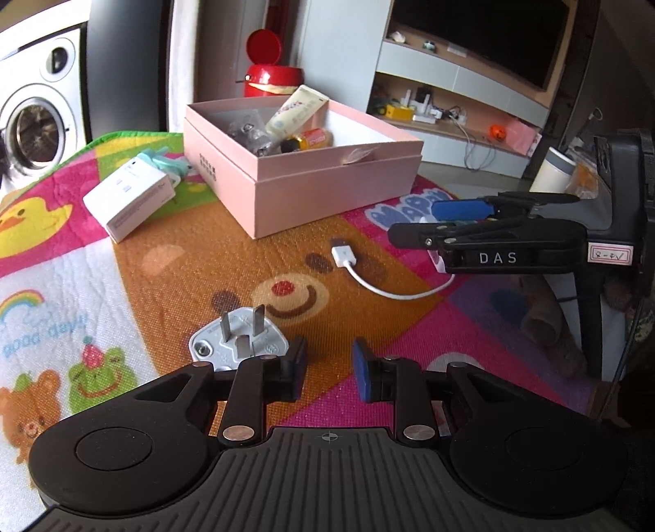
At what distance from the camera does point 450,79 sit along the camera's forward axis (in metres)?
1.59

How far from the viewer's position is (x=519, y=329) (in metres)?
0.21

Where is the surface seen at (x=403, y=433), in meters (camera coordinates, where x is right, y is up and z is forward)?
(0.017, -0.037, 0.062)

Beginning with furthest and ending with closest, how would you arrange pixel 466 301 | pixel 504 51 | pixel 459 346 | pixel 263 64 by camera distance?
pixel 504 51, pixel 263 64, pixel 466 301, pixel 459 346

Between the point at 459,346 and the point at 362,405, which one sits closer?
the point at 362,405

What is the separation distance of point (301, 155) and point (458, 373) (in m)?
0.18

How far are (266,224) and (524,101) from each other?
261.7 cm

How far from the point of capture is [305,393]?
0.15 m

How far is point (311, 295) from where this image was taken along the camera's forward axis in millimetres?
205

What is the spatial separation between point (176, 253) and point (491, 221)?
0.22 m

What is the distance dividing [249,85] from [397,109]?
3.620ft

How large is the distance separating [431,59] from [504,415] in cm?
202.3

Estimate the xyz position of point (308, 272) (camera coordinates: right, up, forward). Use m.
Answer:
(-0.015, -0.002, 0.221)

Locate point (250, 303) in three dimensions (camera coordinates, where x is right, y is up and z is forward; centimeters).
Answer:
(-4.9, -2.2, 19.1)

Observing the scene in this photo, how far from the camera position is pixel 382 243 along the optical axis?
262 millimetres

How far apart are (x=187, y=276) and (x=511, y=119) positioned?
288.6 cm

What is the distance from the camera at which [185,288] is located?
189mm

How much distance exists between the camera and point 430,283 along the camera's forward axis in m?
0.23

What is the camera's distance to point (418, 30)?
1.37 metres

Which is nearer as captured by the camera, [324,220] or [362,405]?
[362,405]

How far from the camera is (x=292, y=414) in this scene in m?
0.14

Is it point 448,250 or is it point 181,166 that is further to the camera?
point 181,166

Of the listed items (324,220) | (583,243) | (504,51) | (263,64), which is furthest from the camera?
(504,51)
